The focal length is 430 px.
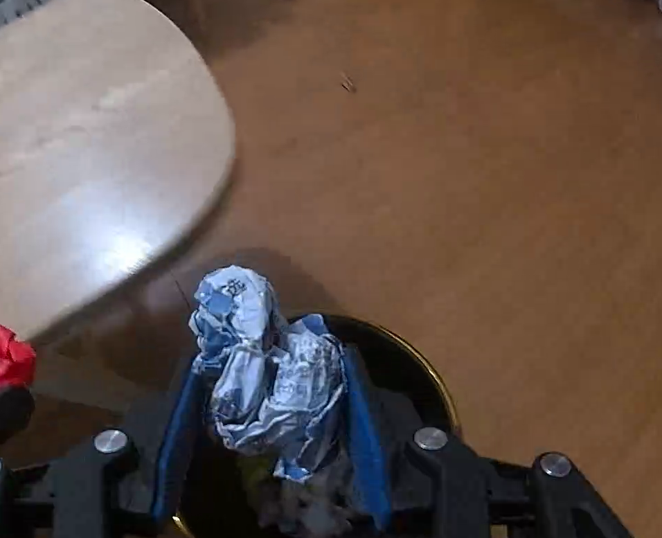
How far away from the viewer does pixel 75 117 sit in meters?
0.247

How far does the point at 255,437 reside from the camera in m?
0.100

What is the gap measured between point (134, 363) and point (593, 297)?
79.8 cm

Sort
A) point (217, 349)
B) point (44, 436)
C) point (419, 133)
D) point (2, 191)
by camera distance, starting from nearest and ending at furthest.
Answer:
point (217, 349)
point (2, 191)
point (44, 436)
point (419, 133)

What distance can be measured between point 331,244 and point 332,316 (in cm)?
36.2

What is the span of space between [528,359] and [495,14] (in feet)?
3.823

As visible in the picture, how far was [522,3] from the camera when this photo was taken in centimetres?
124.1

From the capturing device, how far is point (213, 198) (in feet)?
0.685

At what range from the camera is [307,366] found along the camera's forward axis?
10.6 cm

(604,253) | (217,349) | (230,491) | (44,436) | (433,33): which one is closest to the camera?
(217,349)

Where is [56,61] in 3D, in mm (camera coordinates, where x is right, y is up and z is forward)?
(-247, 194, 298)

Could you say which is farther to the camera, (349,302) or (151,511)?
(349,302)

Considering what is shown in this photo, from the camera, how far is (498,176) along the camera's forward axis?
80.4 centimetres

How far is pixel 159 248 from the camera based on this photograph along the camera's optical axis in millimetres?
193

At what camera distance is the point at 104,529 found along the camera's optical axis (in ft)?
0.173

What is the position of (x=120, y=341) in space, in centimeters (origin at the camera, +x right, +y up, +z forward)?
(-34.1, -12.2, 62.7)

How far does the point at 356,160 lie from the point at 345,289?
0.933ft

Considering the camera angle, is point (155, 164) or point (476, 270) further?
point (476, 270)

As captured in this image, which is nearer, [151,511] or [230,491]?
[151,511]

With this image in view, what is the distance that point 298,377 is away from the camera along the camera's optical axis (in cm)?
10.5

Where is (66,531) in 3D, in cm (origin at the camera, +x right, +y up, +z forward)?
(-4.1, -4.4, 5.0)

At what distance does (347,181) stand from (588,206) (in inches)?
20.36

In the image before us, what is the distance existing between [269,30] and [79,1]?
2.689 feet
